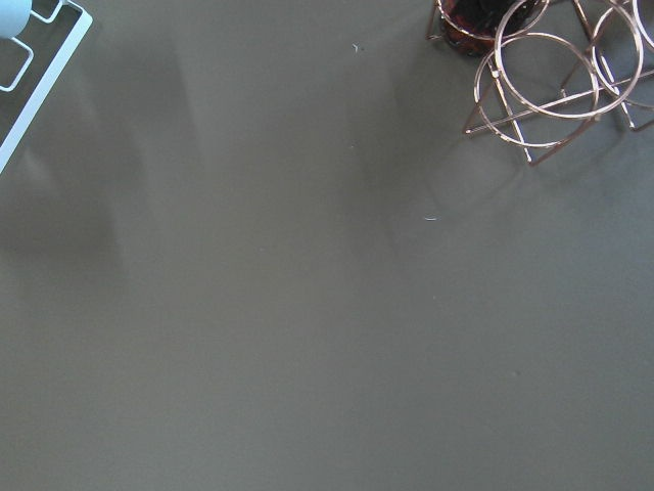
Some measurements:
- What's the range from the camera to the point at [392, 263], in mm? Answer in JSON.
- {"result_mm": 399}
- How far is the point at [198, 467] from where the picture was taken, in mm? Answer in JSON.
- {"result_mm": 397}
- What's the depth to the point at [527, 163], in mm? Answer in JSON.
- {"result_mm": 398}
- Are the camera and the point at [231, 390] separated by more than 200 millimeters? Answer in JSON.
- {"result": true}
